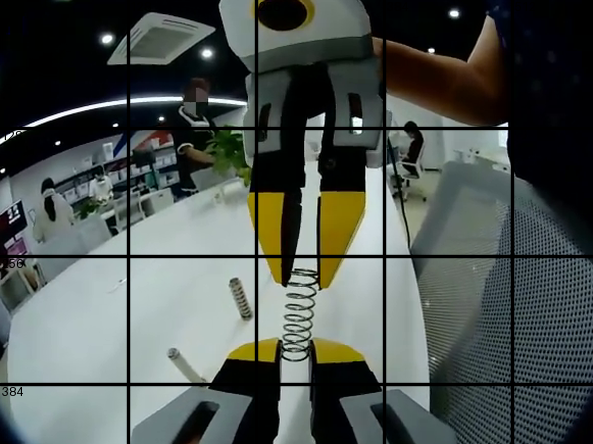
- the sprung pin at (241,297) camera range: 24.1 centimeters
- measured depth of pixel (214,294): 30.3 centimeters
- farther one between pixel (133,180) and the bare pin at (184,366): pixel (133,180)
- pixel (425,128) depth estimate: 404.9 centimeters
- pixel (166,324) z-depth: 24.4 centimeters
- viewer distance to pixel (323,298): 26.4 centimeters
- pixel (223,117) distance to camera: 492.1 centimeters
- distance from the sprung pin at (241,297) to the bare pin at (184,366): 11.3 centimeters
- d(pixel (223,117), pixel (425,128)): 494.6 centimeters
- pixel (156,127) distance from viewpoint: 396.5 centimeters
